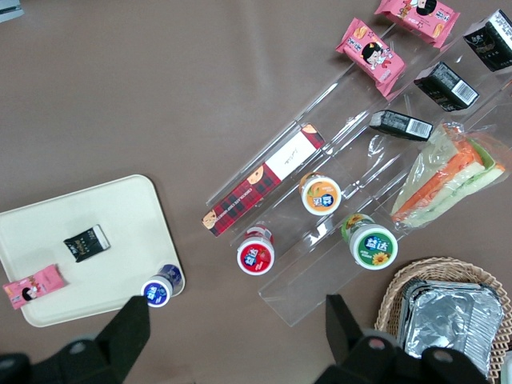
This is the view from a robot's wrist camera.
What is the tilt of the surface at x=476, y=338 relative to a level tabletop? 18 degrees
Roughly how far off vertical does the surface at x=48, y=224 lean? 89 degrees
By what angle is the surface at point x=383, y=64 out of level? 3 degrees
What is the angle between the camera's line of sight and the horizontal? 80 degrees
